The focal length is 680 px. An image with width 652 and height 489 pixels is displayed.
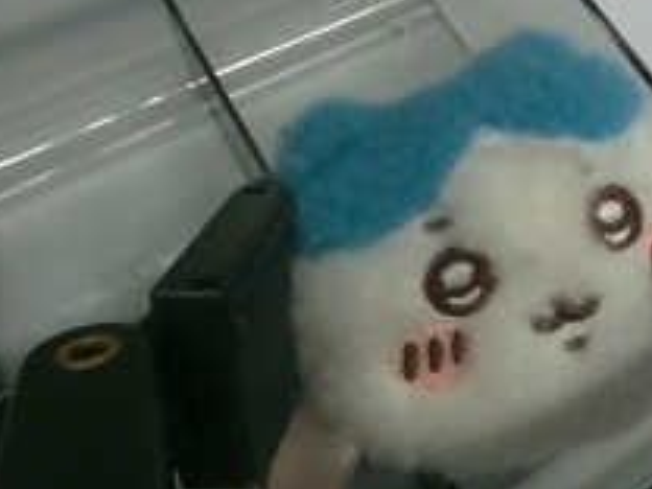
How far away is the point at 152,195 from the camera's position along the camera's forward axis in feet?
0.489

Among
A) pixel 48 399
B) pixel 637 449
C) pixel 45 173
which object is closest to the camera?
pixel 48 399

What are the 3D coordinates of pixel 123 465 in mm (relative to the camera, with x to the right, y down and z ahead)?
(-15, 17, 57)

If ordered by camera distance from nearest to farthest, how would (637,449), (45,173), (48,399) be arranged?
(48,399) < (637,449) < (45,173)

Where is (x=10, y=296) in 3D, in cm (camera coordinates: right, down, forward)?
(-5.9, 0.9, 14.3)

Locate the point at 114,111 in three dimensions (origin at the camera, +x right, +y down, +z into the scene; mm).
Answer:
(-45, -29, 155)

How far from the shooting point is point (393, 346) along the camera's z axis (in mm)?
75

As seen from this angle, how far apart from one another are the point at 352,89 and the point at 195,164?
0.127ft

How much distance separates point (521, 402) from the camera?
0.241ft

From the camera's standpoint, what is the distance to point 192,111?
0.155 metres

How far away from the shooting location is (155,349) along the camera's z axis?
0.071 m

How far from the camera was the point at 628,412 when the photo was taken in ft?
0.251

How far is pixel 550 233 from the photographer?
7.1cm

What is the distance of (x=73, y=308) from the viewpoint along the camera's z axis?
0.142 metres

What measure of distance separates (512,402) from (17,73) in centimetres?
13.4

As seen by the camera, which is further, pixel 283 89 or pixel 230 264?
pixel 283 89

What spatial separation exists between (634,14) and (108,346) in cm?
15.3

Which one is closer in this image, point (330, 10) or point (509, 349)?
point (509, 349)

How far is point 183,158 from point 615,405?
4.16 inches

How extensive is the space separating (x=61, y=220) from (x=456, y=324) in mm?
101

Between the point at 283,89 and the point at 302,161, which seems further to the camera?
the point at 283,89

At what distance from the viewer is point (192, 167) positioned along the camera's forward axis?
15.1 cm
